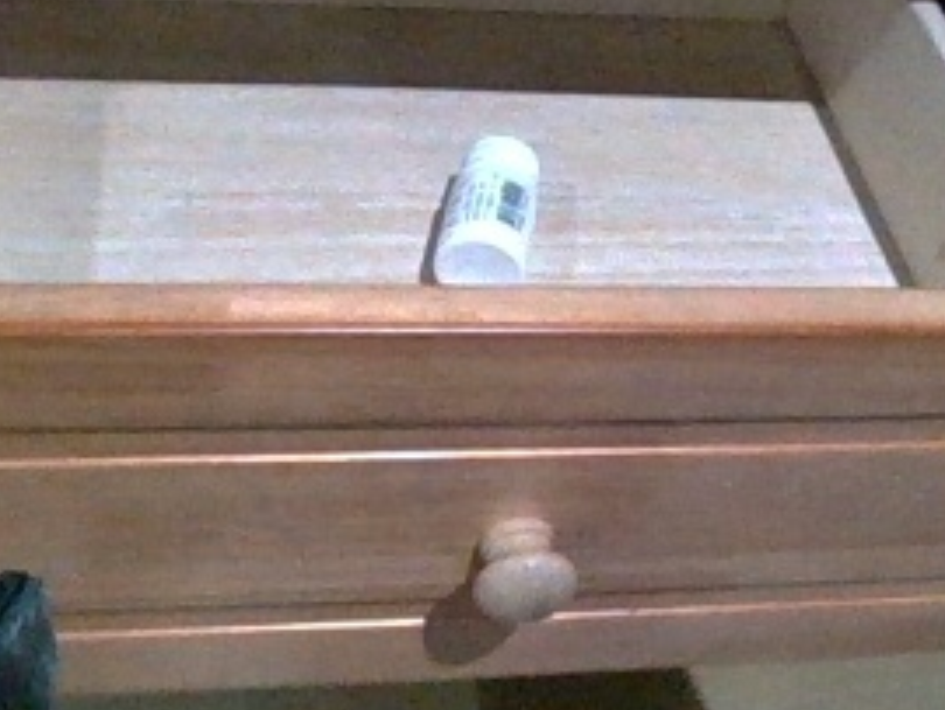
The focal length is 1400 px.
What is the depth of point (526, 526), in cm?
33.8
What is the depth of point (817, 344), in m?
0.31
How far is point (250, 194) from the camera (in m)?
0.47
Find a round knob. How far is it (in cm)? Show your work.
Location: (530, 582)
Endpoints: (525, 519), (525, 620)
Apparent size = 620 - 519 = 101 px
Actual size ~ 2.4 cm
Distance from the camera = focal length * actual size / apparent size = 1400 * 2.4 / 101 = 33.3 cm
